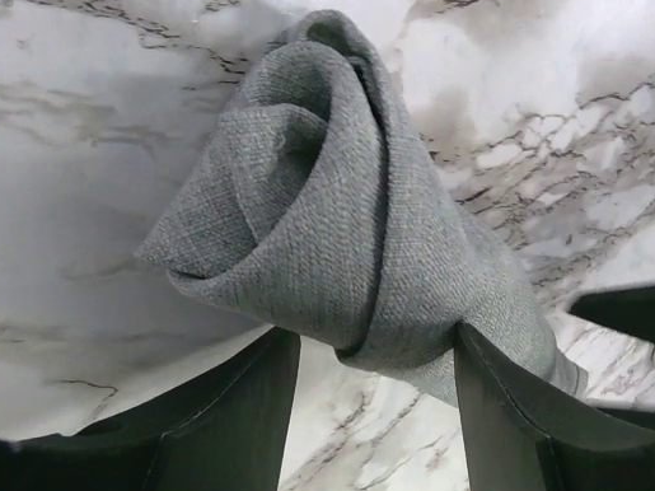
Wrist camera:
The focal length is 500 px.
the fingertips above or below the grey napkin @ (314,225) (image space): below
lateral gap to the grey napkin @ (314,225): left by 1.0 centimetres
